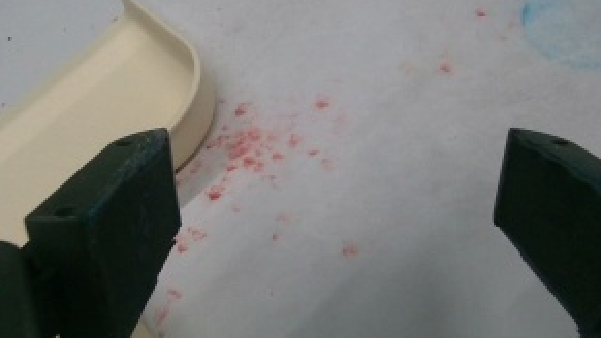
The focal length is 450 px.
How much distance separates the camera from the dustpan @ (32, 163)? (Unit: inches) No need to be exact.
The depth is 7 in.

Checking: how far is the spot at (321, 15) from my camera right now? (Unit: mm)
That's 188 mm.

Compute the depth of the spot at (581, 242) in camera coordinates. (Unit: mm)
Roughly 77 mm.

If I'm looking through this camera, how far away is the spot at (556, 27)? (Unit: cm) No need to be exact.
It's about 15 cm away.

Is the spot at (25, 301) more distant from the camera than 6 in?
No

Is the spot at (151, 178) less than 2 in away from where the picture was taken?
No

